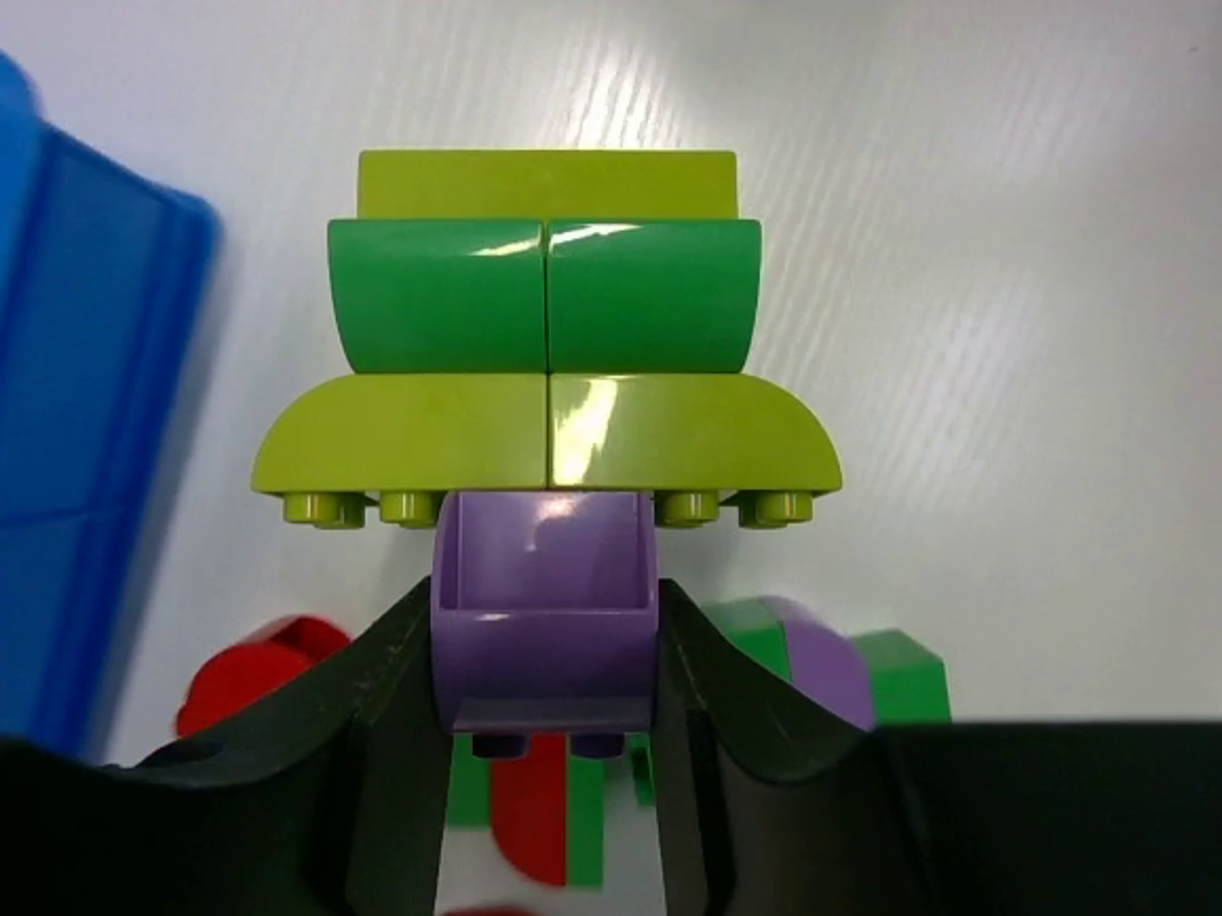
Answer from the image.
1. How wide is the green lego at (651,294), so I know how far to open the claw? Report lengths in centimeters.
3.2 cm
2. distance camera the green lego at (651,294)
Report lengths in centimeters.
12.6 cm
